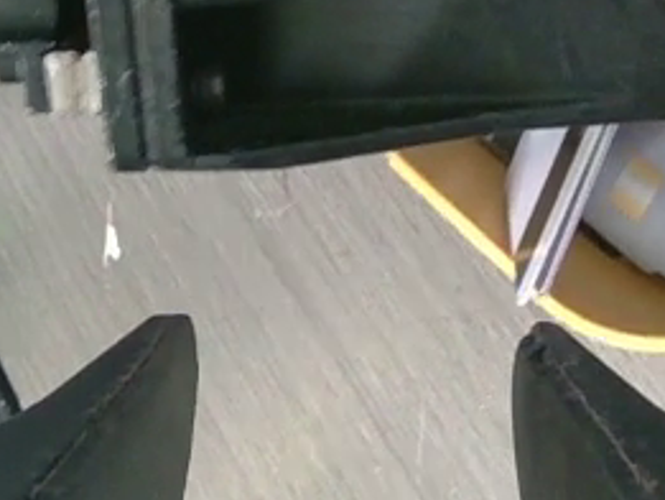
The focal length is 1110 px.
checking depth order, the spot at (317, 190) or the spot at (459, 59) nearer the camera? the spot at (459, 59)
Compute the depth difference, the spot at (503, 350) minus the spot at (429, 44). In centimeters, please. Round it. roughly 11 centimetres
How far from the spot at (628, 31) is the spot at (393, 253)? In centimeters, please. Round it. roughly 14 centimetres
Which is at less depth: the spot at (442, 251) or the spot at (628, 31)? the spot at (628, 31)
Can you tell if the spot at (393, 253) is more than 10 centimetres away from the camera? yes
